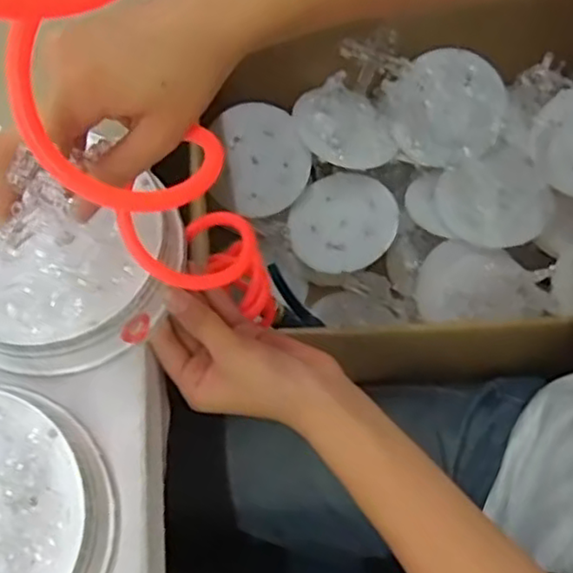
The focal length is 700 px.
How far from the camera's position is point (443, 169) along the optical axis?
82.3 cm

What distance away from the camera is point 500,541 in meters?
0.383

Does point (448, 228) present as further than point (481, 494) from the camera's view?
Yes

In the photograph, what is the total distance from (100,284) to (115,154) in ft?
0.323

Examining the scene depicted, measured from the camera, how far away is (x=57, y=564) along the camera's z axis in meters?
0.331

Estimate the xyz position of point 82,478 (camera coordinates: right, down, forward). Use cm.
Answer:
(-10.3, 9.8, 34.9)

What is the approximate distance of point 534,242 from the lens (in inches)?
31.89

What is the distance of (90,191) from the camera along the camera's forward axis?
258 mm

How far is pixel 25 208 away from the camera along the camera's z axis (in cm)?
30.0

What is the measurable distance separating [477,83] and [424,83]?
6.1cm

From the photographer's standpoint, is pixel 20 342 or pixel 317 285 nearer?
pixel 20 342

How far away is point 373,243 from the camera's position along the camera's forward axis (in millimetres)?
813

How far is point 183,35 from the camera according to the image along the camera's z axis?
0.985 ft

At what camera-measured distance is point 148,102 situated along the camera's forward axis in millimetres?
295

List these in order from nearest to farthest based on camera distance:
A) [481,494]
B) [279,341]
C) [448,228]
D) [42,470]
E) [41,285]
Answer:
[42,470] < [41,285] < [279,341] < [481,494] < [448,228]

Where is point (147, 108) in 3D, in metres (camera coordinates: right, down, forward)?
(-0.060, -0.076, 0.297)

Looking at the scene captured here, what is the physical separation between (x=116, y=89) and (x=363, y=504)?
25.0 centimetres

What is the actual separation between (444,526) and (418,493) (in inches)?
0.85

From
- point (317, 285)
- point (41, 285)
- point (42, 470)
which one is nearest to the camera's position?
point (42, 470)

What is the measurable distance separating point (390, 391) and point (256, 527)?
6.82 inches

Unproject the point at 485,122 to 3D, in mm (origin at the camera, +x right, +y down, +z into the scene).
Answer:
(229, -189, 811)

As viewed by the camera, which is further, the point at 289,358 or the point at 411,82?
the point at 411,82

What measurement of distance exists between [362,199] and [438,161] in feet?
0.325
